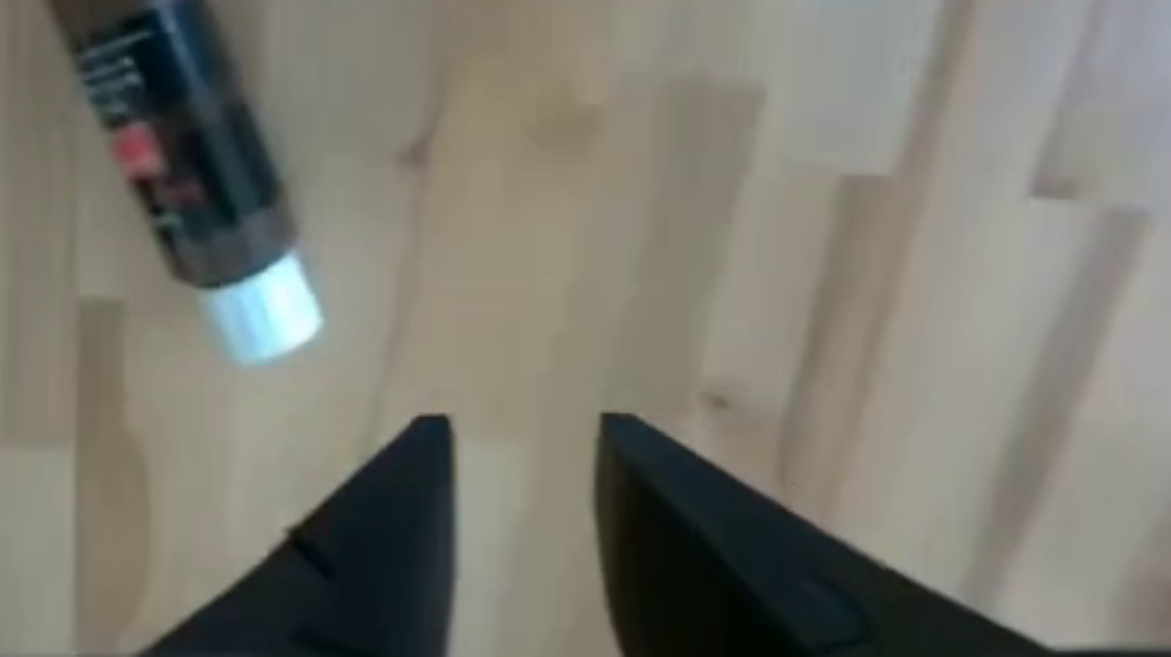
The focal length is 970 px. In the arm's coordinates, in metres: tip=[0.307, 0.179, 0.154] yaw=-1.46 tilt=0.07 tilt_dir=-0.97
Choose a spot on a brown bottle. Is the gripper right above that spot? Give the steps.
Brown bottle: pixel (132, 7)
Where the gripper would land: (458, 174)
Offset right in the image ≈ -0.074 m
Offset up in the image ≈ 0.044 m
Image right, in the arm's axes = (cos(yaw), sin(yaw)) = (cos(-1.46), sin(-1.46)) = (0.111, -0.994)
Image up, in the arm's axes = (-sin(yaw), cos(yaw)) = (0.994, 0.111)
Move = offset right × image right + offset up × image up = -0.074 × (0.111, -0.994) + 0.044 × (0.994, 0.111) = (0.036, 0.078) m
Target = tip + move = (0.307, 0.179) + (0.036, 0.078) = (0.343, 0.257) m
Distance to move = √(0.036² + 0.078²) = 0.086 m
Lined up (within 0.02 m)? 0.086 ≥ 0.02, so no
